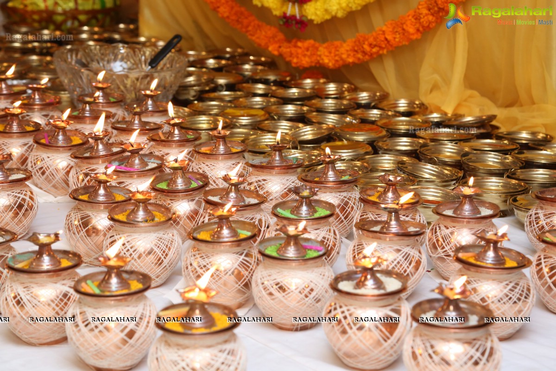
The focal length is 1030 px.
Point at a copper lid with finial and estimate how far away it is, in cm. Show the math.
Location: (44, 256)
Endpoints: (8, 259), (78, 254)
Apparent span = sqrt((78 - 8)^2 + (259 - 254)^2) = 70 px
Physical span: about 10.0 cm
Distance = focal length * physical span / apparent span = 1030 * 10.0 / 70 = 147.1 cm
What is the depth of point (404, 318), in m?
1.378
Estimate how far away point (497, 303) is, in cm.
145.6
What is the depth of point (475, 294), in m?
1.452
